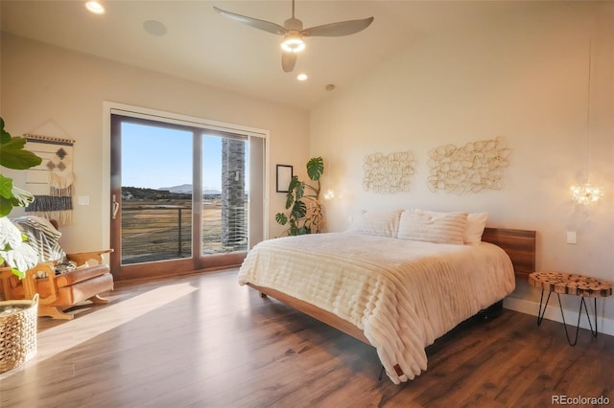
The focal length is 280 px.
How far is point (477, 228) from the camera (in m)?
3.082
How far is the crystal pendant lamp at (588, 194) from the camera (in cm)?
264.3
